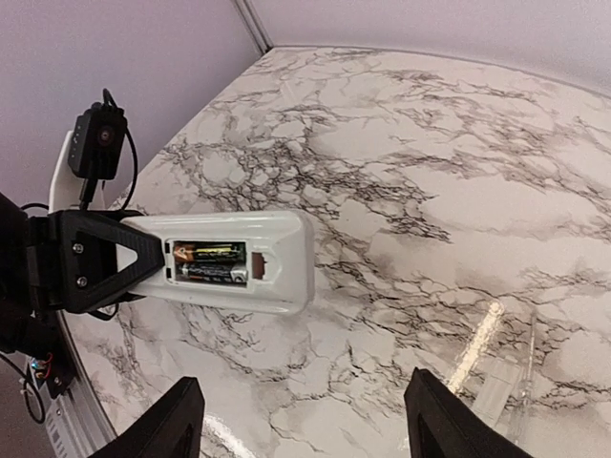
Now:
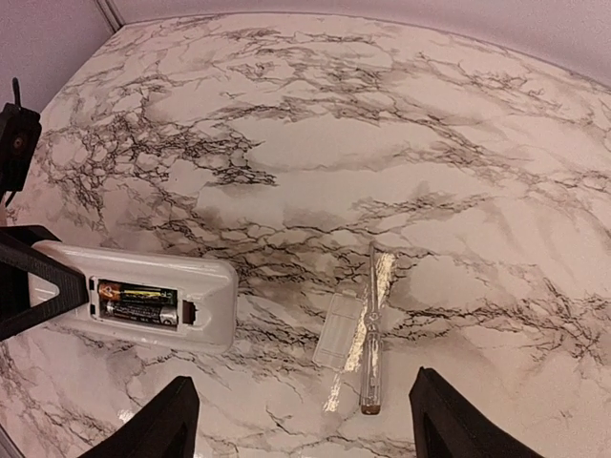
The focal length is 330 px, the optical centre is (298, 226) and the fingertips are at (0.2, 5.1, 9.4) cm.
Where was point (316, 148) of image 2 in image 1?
[488, 209]
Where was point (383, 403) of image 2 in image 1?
out of view
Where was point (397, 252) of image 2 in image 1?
[554, 324]
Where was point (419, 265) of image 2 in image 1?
[571, 339]
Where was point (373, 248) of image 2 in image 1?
[535, 318]
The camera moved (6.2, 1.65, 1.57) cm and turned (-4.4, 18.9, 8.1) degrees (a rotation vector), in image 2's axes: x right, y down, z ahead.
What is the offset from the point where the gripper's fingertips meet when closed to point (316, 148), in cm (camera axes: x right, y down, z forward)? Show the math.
Same point in image 1: (488, 209)
Lens distortion: too large to triangulate
Depth by eye ≈ 31.4 cm
Right of the camera ≈ 1.8 cm
Down from the camera ≈ -7.6 cm
From the fingertips = (right, down, depth) - fingertips = (1.8, -7.6, 31.4) - (0.2, 5.1, 9.4) = (1.6, -12.7, 22.0) cm
Would closing now pinch that exact spot? no
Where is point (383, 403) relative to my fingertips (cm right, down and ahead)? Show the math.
Same point in image 1: out of view, so can't triangulate
Depth by eye ≈ 20.4 cm
Right of the camera ≈ 6.0 cm
Down from the camera ≈ 12.4 cm
From the fingertips = (right, down, depth) - fingertips = (6.0, 12.4, 20.4) - (0.2, 5.1, 9.4) = (5.8, 7.3, 11.0) cm
Would closing now pinch that exact spot? no
